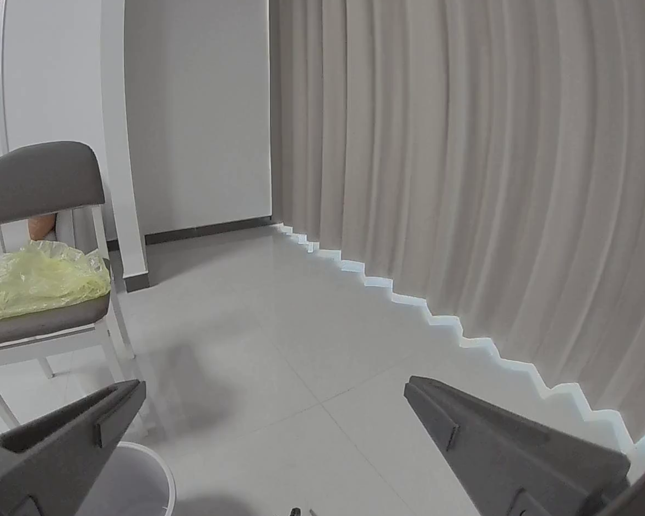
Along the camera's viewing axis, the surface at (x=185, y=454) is 62.1 centimetres out.
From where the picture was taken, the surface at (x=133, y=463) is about 41.7 centimetres away.
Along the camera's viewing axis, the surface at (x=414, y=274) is 136.8 centimetres out.
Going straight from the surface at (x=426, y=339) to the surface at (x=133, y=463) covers 109.0 centimetres.
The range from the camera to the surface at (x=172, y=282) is 147.5 centimetres.
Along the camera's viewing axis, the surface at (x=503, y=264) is 97.9 centimetres out.
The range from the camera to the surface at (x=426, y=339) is 116.2 centimetres.
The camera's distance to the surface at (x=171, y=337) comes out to 105.0 centimetres.
